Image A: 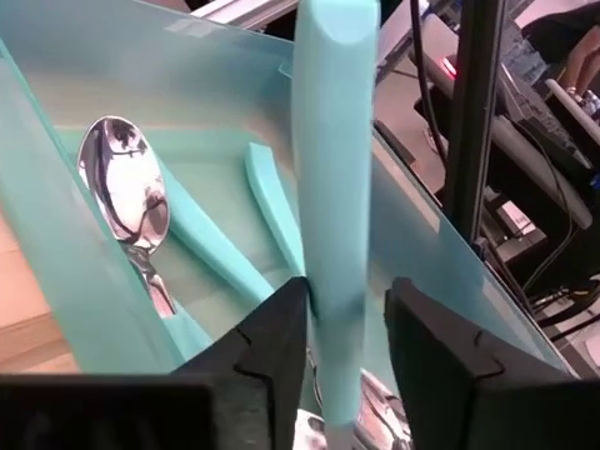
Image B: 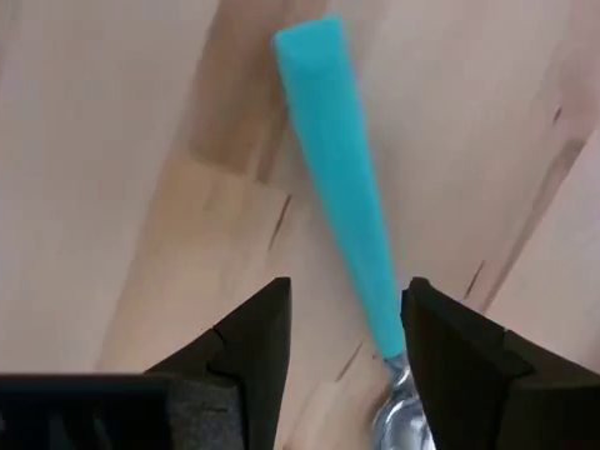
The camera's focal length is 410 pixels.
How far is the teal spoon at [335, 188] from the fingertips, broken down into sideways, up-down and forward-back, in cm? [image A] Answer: 0 left, 3 up, 1 back
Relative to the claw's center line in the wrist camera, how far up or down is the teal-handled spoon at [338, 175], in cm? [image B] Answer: 3 up
